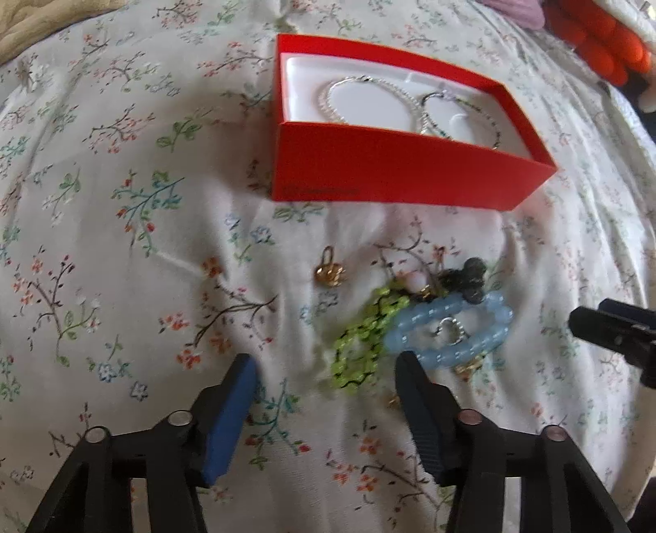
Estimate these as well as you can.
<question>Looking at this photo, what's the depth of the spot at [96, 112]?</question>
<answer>about 0.154 m</answer>
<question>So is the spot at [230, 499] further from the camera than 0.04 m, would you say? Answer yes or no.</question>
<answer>yes</answer>
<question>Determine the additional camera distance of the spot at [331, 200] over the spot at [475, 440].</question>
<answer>about 0.104 m</answer>
